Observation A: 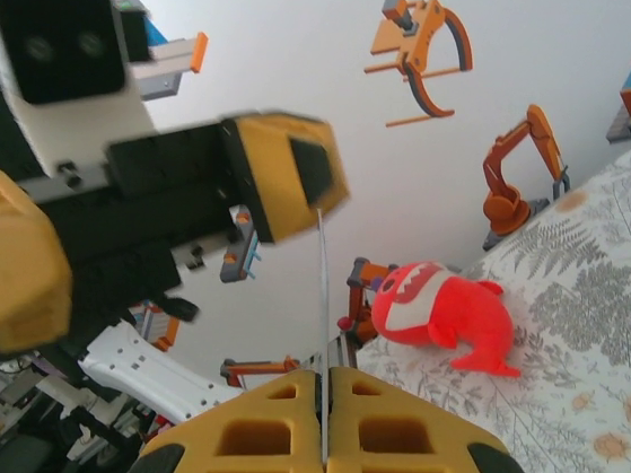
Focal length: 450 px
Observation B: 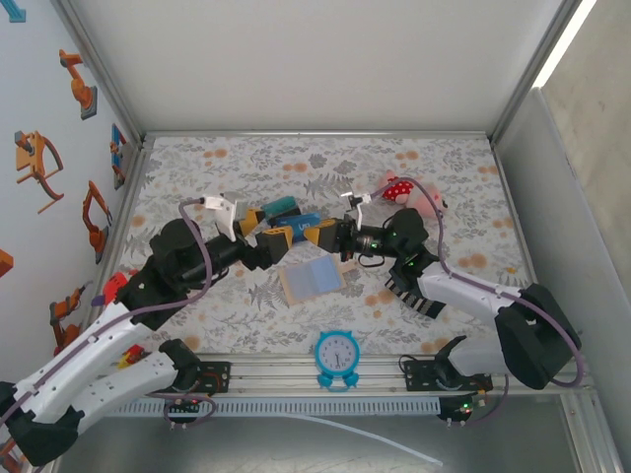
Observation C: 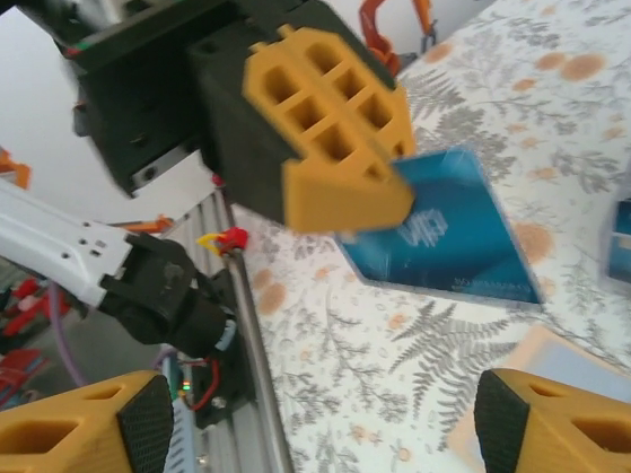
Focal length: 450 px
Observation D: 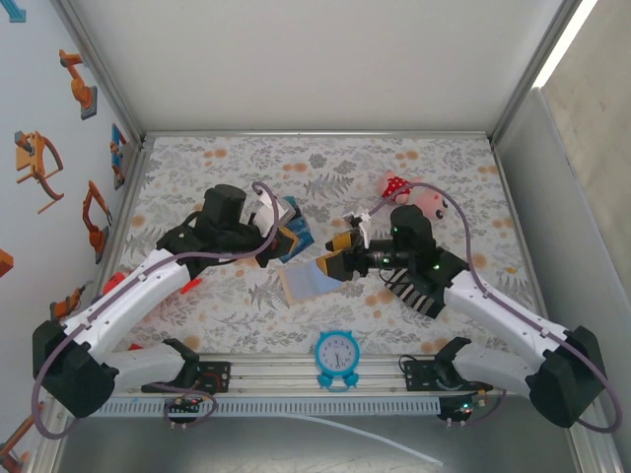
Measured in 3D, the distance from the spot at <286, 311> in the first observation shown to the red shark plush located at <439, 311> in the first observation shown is 31.2 cm.
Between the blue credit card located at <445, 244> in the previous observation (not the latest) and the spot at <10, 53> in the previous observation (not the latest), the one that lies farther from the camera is the spot at <10, 53> in the previous observation (not the latest).
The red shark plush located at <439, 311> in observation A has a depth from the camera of 50.2 cm.
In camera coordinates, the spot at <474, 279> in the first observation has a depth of 61.3 cm.
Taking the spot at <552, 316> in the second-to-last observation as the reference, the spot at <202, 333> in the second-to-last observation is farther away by 14.6 cm.
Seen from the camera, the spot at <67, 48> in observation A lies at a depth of 17.0 cm.
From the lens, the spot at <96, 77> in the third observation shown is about 11.9 cm away.
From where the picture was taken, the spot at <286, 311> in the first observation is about 74.7 cm away.
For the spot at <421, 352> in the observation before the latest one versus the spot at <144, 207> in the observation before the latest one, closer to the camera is the spot at <421, 352> in the observation before the latest one.
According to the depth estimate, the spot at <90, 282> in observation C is 38.3 cm from the camera.
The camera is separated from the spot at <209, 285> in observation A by 72.7 cm.
